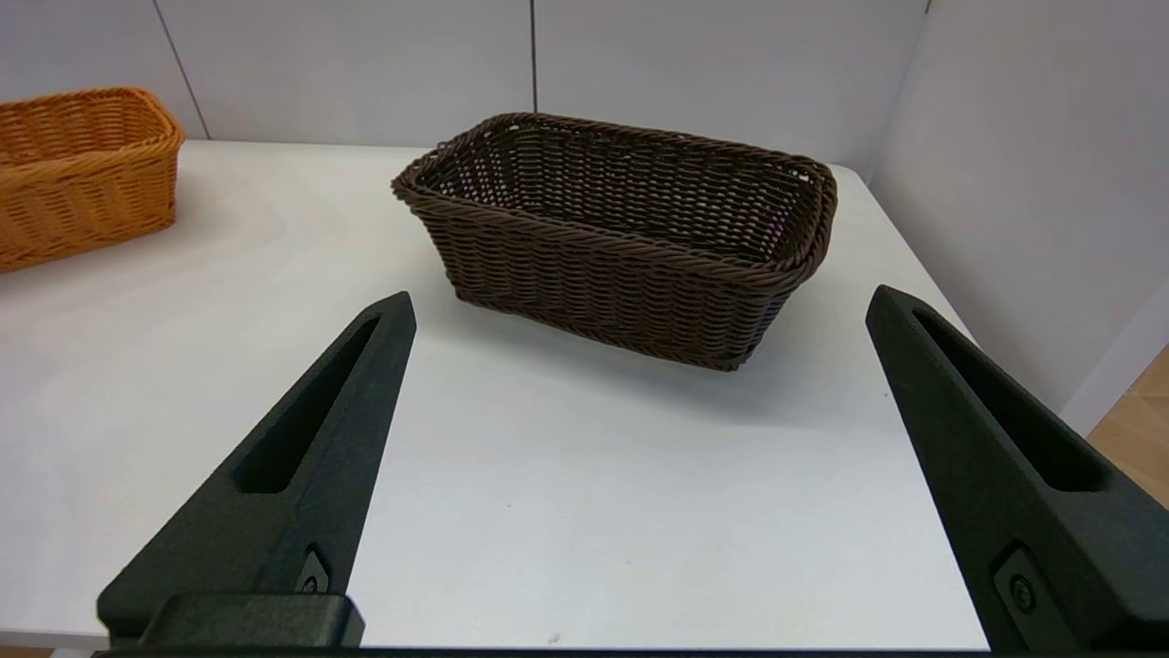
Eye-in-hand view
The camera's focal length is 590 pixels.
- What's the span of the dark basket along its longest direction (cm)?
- Approximately 26.9 cm.
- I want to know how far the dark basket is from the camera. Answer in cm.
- Approximately 51.6 cm.
